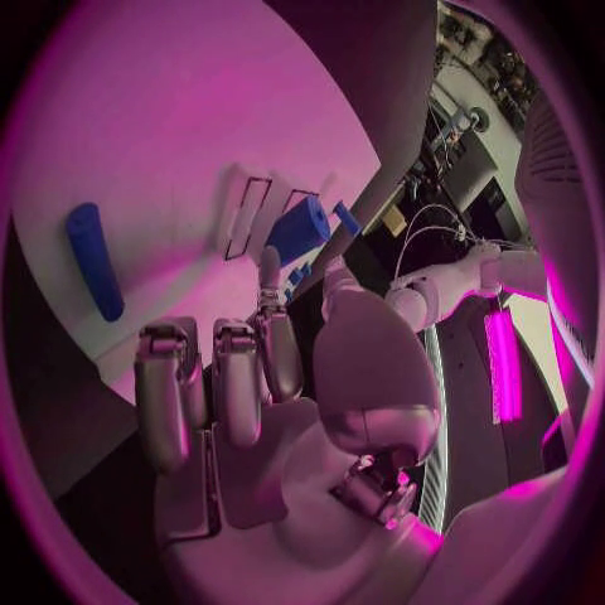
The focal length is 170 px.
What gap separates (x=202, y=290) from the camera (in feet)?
0.460

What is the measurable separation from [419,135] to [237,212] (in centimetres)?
47.6

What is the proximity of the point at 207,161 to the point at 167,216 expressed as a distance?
3.1cm

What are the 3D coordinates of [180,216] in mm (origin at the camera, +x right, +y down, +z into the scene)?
(-65, -37, 75)

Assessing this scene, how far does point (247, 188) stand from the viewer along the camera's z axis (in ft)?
0.280

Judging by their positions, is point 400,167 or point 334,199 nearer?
point 334,199

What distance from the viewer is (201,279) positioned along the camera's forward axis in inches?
5.05

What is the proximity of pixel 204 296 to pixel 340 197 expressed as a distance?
8.23 inches

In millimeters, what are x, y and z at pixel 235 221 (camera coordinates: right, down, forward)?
(-42, -42, 102)

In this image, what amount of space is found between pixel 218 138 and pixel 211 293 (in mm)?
119

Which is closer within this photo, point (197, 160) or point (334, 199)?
point (197, 160)

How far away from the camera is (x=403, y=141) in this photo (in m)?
0.246

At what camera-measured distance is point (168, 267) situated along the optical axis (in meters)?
0.090

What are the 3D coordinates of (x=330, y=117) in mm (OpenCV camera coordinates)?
(24, -112, 100)

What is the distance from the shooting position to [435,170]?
18.45 inches

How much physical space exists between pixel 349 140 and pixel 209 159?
0.457ft

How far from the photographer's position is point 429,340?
218.8cm

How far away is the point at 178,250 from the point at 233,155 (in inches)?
2.24

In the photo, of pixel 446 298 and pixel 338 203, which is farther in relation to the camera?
pixel 446 298

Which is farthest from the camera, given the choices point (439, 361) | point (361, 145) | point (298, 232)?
point (439, 361)

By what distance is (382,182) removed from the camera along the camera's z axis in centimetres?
34.5

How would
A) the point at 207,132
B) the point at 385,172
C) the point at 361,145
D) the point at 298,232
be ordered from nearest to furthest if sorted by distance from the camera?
the point at 207,132
the point at 298,232
the point at 361,145
the point at 385,172

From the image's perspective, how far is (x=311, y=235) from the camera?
0.405 feet
